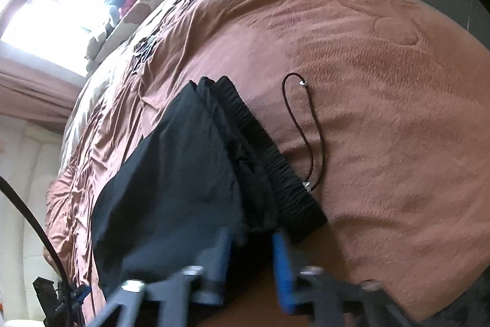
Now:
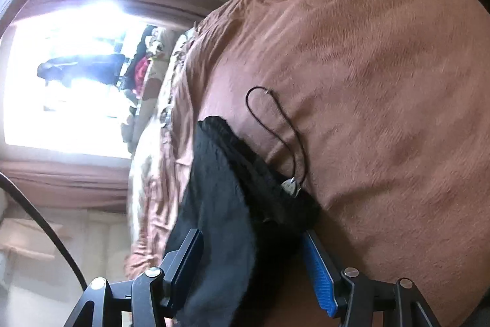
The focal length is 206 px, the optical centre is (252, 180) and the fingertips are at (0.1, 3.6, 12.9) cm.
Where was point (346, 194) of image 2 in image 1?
[356, 216]
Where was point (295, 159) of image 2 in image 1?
[313, 164]
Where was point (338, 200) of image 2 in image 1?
[346, 218]
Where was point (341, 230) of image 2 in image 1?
[338, 244]
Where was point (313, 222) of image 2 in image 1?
[312, 228]
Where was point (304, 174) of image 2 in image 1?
[317, 182]
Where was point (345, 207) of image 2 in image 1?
[349, 226]
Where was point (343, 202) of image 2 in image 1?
[349, 222]
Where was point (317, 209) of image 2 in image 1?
[321, 220]
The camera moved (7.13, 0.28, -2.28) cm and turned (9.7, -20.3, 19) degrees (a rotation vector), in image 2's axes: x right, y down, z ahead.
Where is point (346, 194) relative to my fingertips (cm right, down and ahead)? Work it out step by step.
In image 1: (356, 216)
Lens distortion: large, but it mostly cancels out here
Corrected for the turn = (356, 216) rotated by (-9.7, 20.3, -19) degrees = (496, 206)
Parallax in x = 496 - 346 = 150 px
Pixels from centre = 496 - 252 = 244 px
Depth = (focal length * move right - pixels from centre * move ahead) / parallax = (206 * 7.13 - 244 * (-2.28)) / 150 = (1468.78 - (-556.32)) / 150 = 2025.1 / 150 = 13.5 cm
Right of the camera: about 6.7 cm
Down from the camera: about 1.0 cm
From the fingertips = (right, down, depth) - fingertips = (6.7, 1.0, 13.5) - (0.1, 3.6, 12.9) = (6.6, -2.6, 0.6) cm
Between the fingers? no
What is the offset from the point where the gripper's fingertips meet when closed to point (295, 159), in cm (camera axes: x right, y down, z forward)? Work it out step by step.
In image 1: (313, 164)
Lens distortion: small
Corrected for the turn = (313, 164) rotated by (-9.7, 20.3, -19) degrees = (399, 163)
Parallax in x = 399 - 295 = 104 px
Pixels from centre = 399 - 252 = 147 px
Depth = (focal length * move right - pixels from centre * move ahead) / parallax = (206 * 7.13 - 147 * (-2.28)) / 104 = (1468.78 - (-335.16)) / 104 = 1803.94 / 104 = 17.3 cm
Right of the camera = (x - centre x) * depth / focal length = (295 - 252) * 17.3 / 206 = 3.6 cm
Down from the camera = (y - centre y) * depth / focal length = (159 - 180) * 17.3 / 206 = -1.8 cm
From the fingertips = (right, down, depth) - fingertips = (3.6, -1.8, 17.3) - (0.1, 3.6, 12.9) = (3.5, -5.4, 4.4) cm
Between the fingers? no
